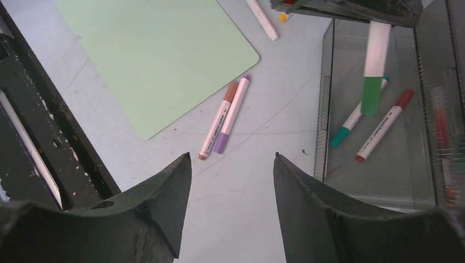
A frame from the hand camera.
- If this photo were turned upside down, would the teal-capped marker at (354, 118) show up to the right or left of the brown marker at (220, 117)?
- left
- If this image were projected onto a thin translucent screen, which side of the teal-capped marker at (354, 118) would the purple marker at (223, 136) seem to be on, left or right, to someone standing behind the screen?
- right
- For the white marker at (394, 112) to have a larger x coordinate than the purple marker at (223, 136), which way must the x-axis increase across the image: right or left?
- right
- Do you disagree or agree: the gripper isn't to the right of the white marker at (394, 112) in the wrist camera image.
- agree
